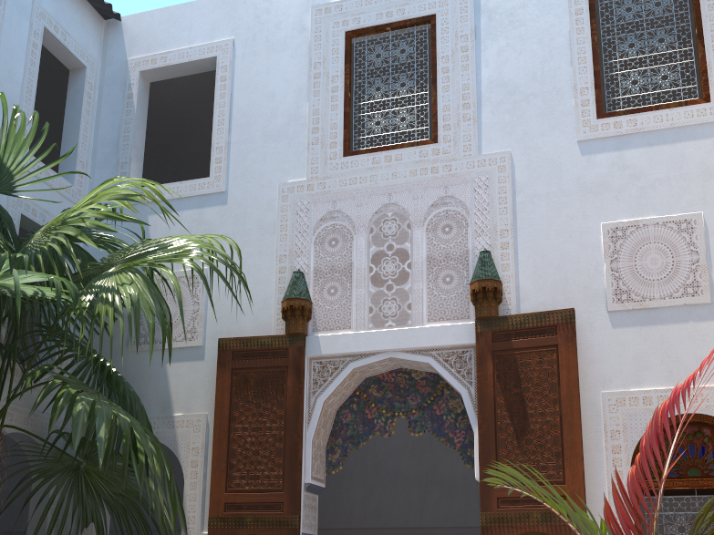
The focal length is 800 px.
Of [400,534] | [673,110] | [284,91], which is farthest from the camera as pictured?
[400,534]

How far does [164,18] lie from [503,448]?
13.8 feet

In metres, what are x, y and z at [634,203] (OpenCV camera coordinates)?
(1.63, -0.37, 4.76)

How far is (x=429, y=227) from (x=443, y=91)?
955 mm

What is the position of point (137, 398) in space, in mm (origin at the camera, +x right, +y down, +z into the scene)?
(-1273, 759, 4582)

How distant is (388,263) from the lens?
510 centimetres

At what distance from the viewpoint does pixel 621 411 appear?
434 cm

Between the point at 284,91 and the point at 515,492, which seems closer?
the point at 515,492

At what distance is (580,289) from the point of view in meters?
4.67

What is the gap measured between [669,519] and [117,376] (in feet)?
15.4

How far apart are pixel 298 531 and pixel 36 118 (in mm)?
2661

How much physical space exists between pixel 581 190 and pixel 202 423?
2.77m

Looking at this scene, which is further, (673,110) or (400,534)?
(400,534)

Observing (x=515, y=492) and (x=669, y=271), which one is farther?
(x=669, y=271)

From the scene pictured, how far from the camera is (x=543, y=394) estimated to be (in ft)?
14.4

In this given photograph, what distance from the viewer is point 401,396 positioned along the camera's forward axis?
504 centimetres

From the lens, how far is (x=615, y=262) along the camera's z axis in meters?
4.66

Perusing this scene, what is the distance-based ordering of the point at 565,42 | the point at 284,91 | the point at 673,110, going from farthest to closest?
the point at 284,91 > the point at 565,42 > the point at 673,110

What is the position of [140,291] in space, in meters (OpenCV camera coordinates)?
(-1.05, 0.12, 3.92)

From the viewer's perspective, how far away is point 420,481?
287 inches

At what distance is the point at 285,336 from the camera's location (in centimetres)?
504

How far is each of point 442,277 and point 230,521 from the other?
1.97 m

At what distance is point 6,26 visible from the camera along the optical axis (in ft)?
18.0
